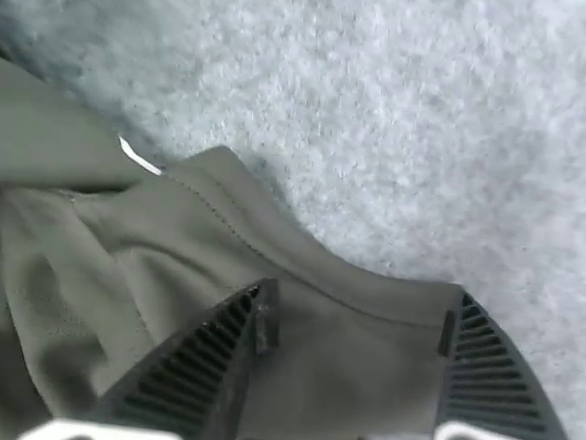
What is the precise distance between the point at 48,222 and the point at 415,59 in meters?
0.125

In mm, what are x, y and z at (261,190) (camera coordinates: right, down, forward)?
(-10, -9, 142)

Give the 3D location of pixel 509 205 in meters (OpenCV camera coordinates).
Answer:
(0.079, -0.005, 0.162)

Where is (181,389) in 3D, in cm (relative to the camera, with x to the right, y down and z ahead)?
(-2.2, 3.3, 8.8)

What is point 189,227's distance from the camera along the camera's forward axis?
13.7 cm

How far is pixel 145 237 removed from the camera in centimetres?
13.5

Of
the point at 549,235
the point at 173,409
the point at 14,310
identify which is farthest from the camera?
the point at 549,235

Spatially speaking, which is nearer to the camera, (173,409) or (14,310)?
(173,409)

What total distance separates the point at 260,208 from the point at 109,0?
2.95 inches

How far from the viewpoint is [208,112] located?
143 mm

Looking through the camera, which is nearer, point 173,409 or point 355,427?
point 173,409

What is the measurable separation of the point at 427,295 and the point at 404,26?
0.091 m

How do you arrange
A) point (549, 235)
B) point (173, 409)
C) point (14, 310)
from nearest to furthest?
point (173, 409), point (14, 310), point (549, 235)

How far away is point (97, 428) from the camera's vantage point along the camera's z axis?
74 mm

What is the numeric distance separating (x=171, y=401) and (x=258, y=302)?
4.2 cm

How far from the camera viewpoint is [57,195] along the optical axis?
0.132 metres

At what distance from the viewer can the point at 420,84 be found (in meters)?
0.150

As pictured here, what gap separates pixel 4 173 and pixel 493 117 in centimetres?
15.3

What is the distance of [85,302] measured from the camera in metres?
0.137

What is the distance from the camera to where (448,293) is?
0.159 meters

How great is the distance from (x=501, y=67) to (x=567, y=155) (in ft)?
0.137

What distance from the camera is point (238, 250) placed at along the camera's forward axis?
14.0 centimetres
